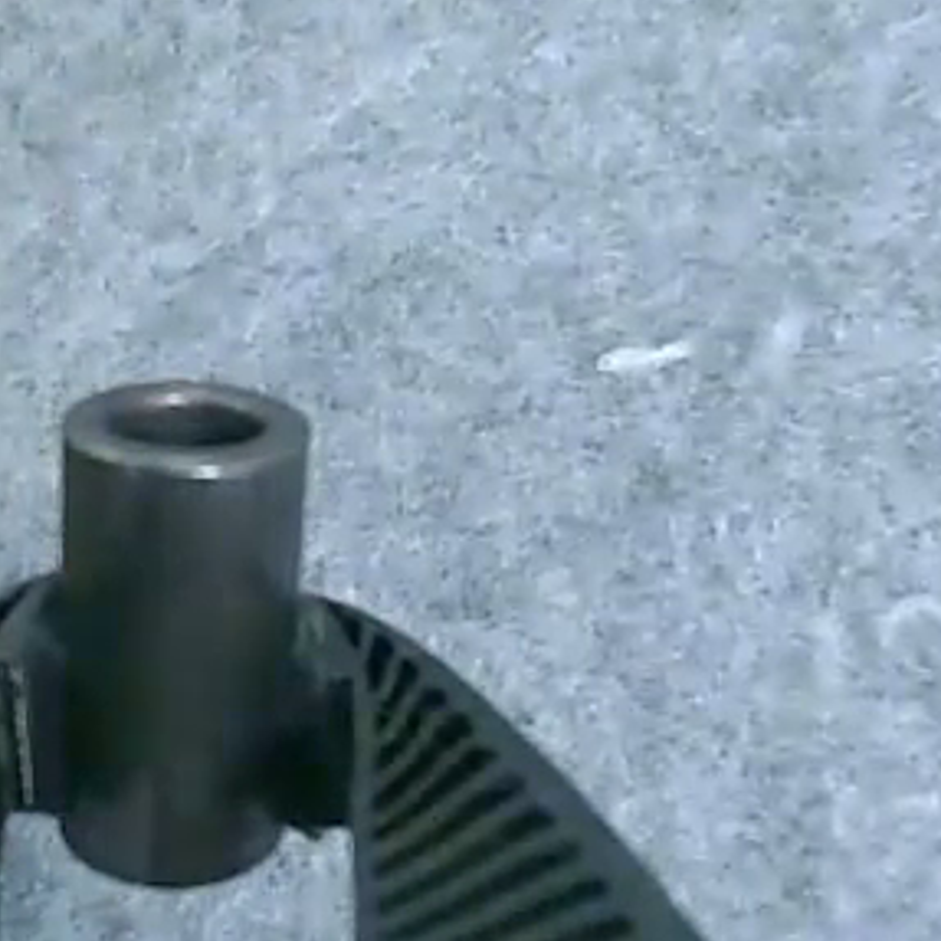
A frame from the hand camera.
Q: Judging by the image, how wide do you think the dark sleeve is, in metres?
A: 0.018 m.
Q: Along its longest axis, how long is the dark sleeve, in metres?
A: 0.041 m.
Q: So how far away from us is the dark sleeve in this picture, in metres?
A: 0.113 m.
